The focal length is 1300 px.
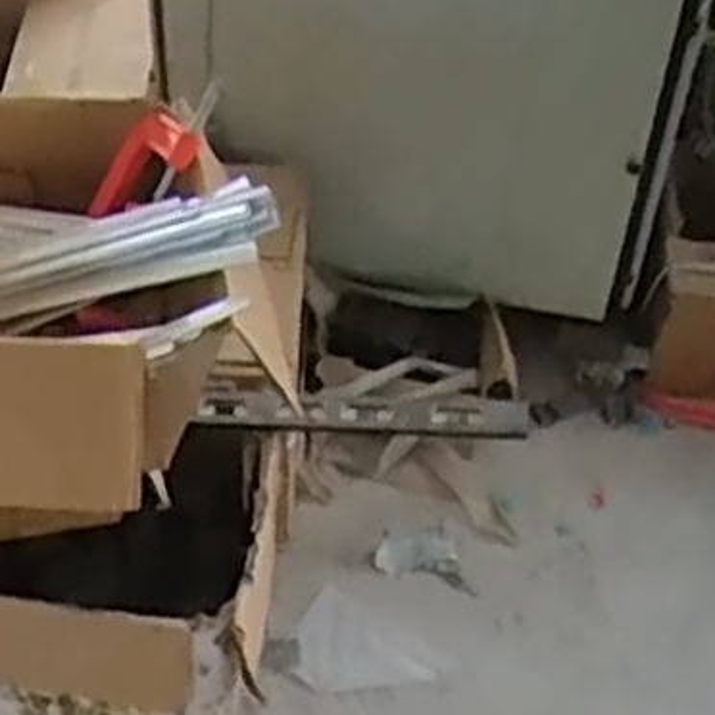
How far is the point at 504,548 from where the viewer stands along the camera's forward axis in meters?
1.880

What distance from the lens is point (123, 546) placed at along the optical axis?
1.517 meters

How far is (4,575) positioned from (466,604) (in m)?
0.644

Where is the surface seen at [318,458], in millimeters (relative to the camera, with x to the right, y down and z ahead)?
(-59, 151, 1930)

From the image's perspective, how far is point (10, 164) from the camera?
4.507 ft

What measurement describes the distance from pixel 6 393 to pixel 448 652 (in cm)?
84.6

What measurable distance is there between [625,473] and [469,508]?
246 millimetres

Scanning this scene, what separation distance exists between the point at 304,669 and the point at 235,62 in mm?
859

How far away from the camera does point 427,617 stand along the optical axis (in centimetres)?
178.2

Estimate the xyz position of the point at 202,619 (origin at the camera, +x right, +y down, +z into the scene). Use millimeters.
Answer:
(-159, 270, 1316)

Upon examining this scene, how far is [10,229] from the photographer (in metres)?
1.387

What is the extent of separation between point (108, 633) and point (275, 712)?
419 mm

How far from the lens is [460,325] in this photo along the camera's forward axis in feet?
6.651

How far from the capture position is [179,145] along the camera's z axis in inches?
51.17

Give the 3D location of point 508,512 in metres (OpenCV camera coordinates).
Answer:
(0.222, 0.229, 1.924)

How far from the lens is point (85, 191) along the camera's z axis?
1.386m

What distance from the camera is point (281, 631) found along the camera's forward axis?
172.0 centimetres

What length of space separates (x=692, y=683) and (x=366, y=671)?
1.385ft
